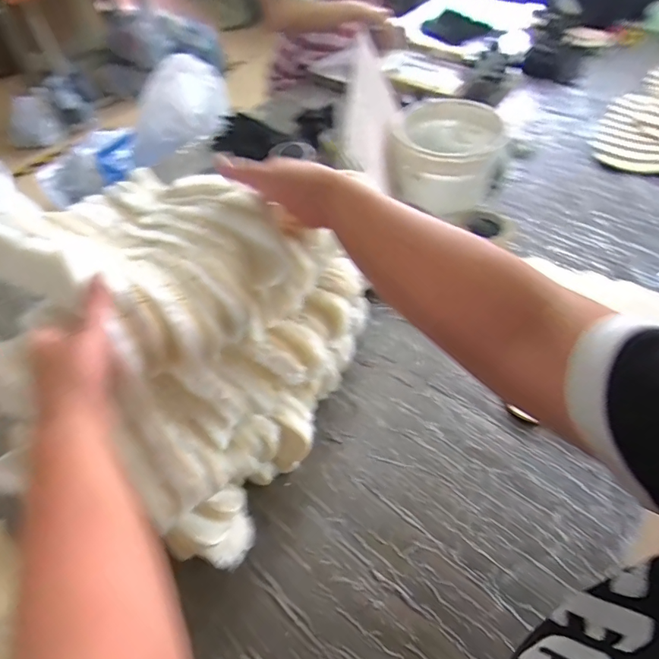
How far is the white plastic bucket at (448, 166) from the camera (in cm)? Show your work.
Edge pixels: (448, 98), (448, 219)
True span ≈ 24.2 cm
Span in pixels = 219 - 98 = 121 px
Focal length ≈ 440 px
Distance = focal length * true span / span in pixels = 440 * 24.2 / 121 = 88.0 cm
